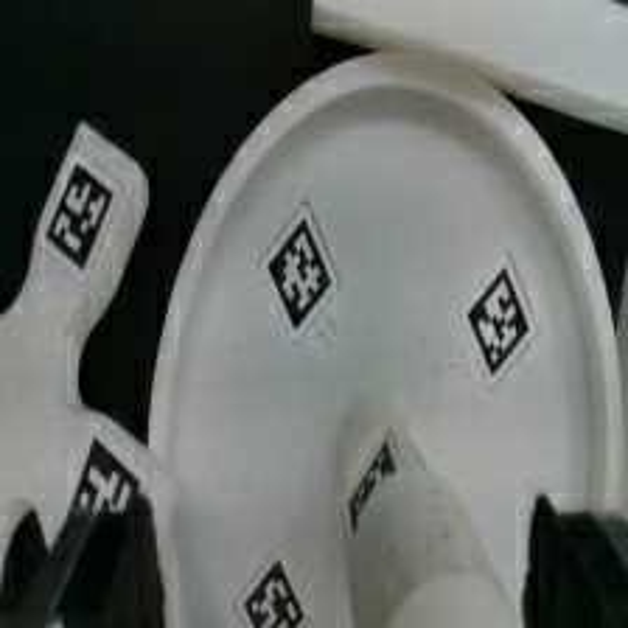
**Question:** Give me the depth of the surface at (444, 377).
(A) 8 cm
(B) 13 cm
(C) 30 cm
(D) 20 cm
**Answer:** D

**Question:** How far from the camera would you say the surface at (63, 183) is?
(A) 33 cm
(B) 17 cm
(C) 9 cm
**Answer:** B

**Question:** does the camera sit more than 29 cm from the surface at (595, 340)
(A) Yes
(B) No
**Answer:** B

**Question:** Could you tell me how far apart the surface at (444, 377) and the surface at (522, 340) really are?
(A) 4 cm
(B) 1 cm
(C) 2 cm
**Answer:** A

